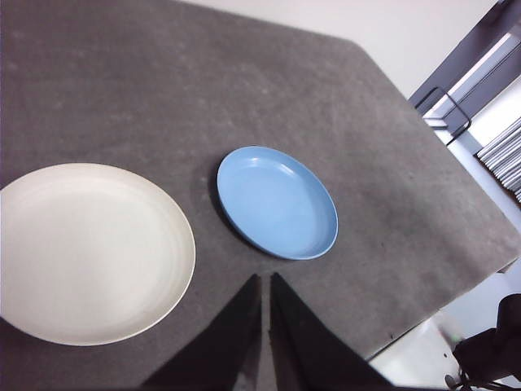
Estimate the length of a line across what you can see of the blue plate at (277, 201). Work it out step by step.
True size ≈ 19.9 cm
Edges: (221, 163), (332, 244)
Apparent size = √((332 − 221)² + (244 − 163)²) = 137 px
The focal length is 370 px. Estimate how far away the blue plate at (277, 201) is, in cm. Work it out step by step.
Distance from the camera = focal length × true size ÷ apparent size = 370 × 19.9 ÷ 137 = 53.7 cm
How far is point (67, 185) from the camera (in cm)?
40.5
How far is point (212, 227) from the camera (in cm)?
47.6
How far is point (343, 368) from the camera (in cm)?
7.1
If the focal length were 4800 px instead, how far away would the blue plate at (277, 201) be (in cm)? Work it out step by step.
Distance from the camera = focal length × true size ÷ apparent size = 4800 × 19.9 ÷ 137 = 697.2 cm
